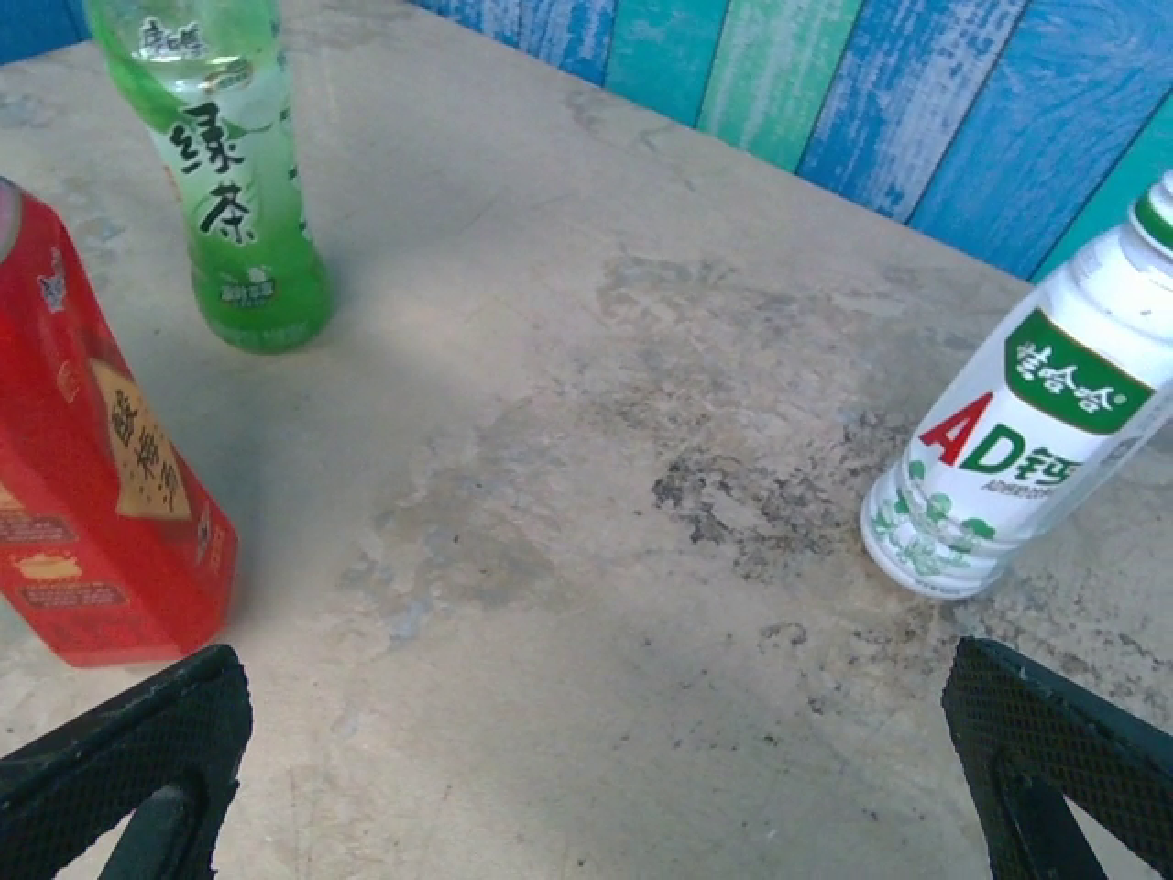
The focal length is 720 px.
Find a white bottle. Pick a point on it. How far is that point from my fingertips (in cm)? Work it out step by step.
Where the fingertips would meet: at (597, 680), depth ≈ 9.6 cm
White bottle: at (1065, 393), depth ≈ 23.6 cm
Forward = object depth - fingertip depth = 23.6 - 9.6 = 14.0 cm
Right of the fingertips ≈ 15.8 cm
Down from the fingertips ≈ -4.7 cm
Total distance = √(forward² + right² + down²) = √(14.0² + 15.8² + (-4.7)²) = 21.6 cm
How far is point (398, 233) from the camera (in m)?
0.457
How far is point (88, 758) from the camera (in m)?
0.067
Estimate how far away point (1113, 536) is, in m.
0.371
